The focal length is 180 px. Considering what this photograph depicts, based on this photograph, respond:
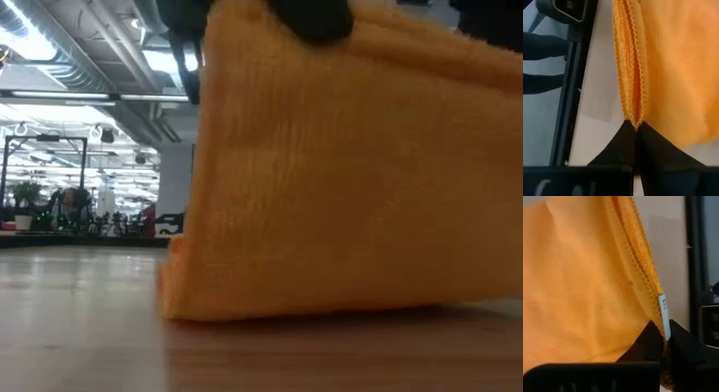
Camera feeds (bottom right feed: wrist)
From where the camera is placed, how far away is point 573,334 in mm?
165

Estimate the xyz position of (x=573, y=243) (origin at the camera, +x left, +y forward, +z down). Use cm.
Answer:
(4.3, 16.9, -4.7)

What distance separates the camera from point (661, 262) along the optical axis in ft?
0.636

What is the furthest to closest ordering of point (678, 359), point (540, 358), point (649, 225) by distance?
point (649, 225), point (540, 358), point (678, 359)

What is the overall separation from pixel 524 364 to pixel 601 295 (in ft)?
0.274

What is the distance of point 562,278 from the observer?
0.168 meters

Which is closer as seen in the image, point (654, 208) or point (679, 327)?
point (679, 327)

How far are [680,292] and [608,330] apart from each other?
3.59 inches

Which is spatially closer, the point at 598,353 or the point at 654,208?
the point at 598,353

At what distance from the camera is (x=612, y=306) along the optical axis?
0.165 meters

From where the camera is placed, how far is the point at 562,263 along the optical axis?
168 mm

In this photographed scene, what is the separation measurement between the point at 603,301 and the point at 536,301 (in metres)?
0.056

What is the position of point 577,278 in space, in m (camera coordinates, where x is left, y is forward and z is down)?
(0.039, 0.169, -0.015)

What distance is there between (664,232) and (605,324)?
12.2cm

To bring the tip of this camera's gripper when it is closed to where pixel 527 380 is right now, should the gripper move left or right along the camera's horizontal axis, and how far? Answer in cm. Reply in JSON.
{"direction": "left", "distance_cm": 4.6}

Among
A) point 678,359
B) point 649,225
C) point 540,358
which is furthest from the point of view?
point 649,225

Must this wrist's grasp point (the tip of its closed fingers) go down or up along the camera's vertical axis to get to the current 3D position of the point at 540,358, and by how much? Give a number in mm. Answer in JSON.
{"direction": "down", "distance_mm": 35}

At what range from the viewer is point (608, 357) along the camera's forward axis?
16.4 cm

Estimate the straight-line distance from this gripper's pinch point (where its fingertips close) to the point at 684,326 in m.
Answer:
0.098

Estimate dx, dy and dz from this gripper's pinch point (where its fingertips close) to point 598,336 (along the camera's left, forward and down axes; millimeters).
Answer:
(46, 59, 19)

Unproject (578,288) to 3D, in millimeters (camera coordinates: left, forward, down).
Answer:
(38, 168, -5)

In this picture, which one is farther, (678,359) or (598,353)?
(598,353)

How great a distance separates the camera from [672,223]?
0.203m

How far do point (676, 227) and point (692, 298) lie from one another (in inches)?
3.41

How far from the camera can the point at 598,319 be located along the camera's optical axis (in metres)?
0.166

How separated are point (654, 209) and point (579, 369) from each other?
0.202 m

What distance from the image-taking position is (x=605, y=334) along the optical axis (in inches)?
6.52
